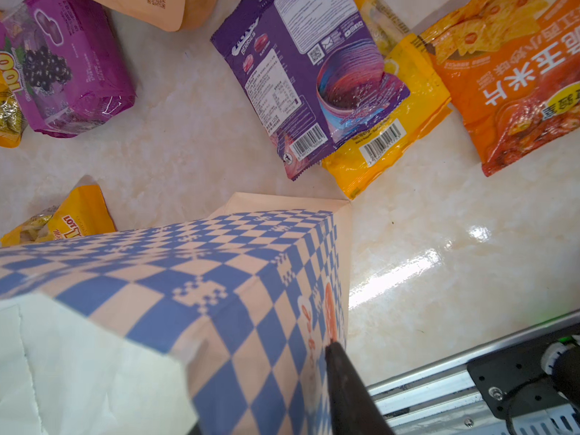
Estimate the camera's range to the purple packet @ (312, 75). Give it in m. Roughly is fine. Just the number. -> 0.22
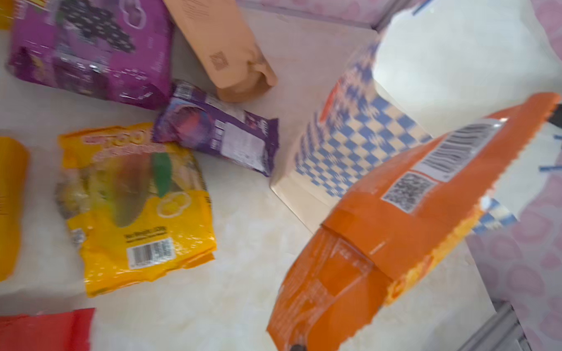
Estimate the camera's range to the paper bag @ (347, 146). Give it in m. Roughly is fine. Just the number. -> 0.28
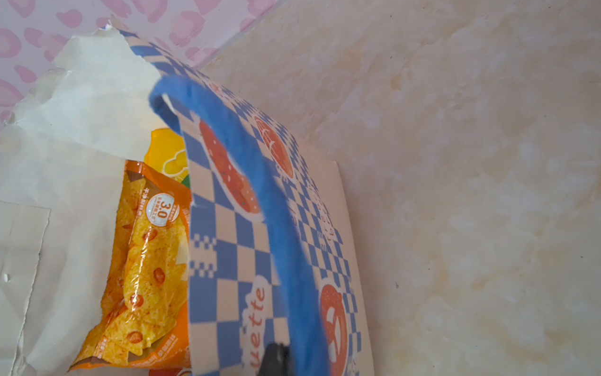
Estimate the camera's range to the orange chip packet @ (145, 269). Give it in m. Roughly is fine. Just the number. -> 0.18
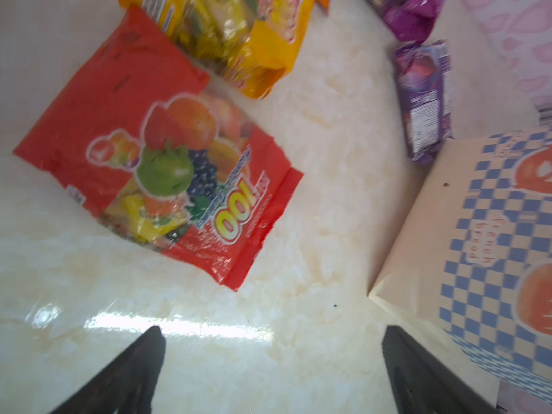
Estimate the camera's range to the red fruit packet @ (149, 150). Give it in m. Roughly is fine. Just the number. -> 0.15
